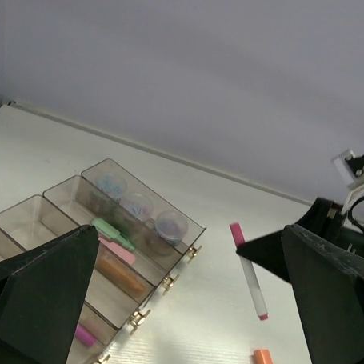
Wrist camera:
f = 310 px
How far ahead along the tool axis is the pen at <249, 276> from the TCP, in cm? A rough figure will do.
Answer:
7cm
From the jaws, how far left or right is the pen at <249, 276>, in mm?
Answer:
62mm to the right
